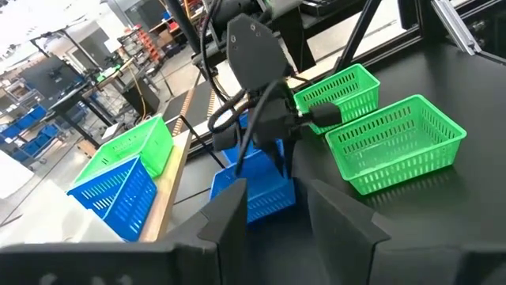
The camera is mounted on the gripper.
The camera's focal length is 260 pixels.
From which side should air be blown at the blue basket @ (x=118, y=193) to move it toward the photo's middle, left or right?
left
Is it true that the part of the top green basket @ (x=146, y=141) is anywhere but the right half of the image?
yes
